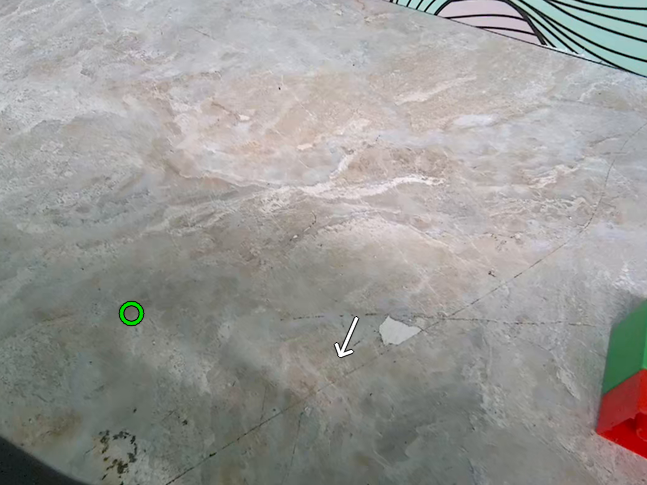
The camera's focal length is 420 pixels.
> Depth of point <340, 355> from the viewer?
199 mm
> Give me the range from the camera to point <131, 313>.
206 mm
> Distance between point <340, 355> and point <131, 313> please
106 mm
